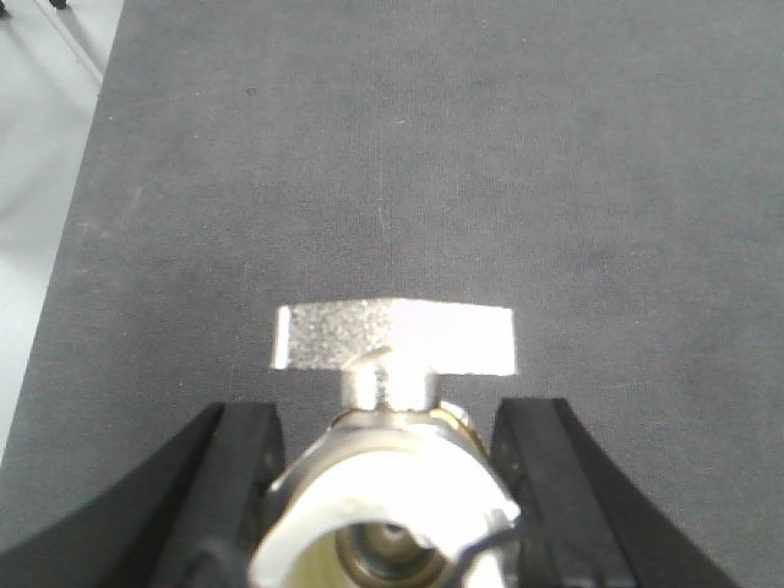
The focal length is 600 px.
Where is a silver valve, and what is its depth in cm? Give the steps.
Pixel: (390, 346)
Endpoints: (393, 298), (393, 409)
Size in pixels = 409 − 298 = 111 px
Real size ≈ 2.0 cm
Distance = focal length × real size ÷ size in pixels = 600 × 2.0 ÷ 111 = 10.8 cm
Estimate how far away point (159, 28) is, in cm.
55.5
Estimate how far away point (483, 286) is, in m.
0.41
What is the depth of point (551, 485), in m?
0.08
